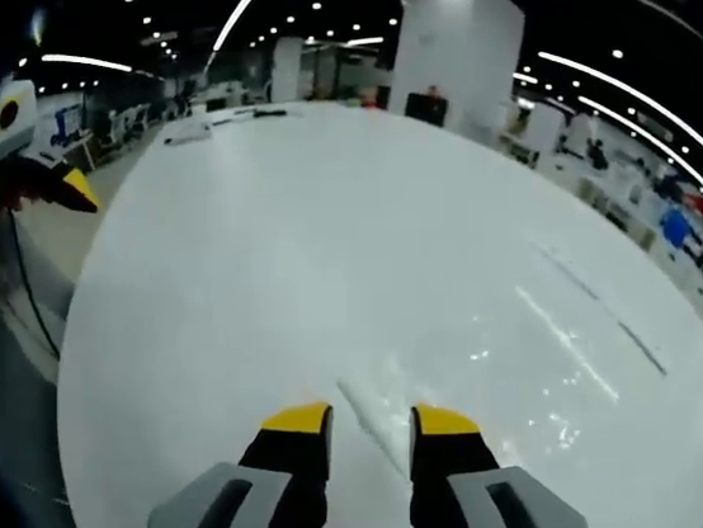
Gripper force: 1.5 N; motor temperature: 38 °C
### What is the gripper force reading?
1.5 N

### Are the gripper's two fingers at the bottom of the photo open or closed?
Open

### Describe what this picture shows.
A gripper with yellow-tipped black fingers is held over a large, shiny white table in a big room with a dark ceiling, strip lights and cluttered desks in the background.

### Which is the far one, the spot near (520,345) or pixel (197,159)?
pixel (197,159)

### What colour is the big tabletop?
White

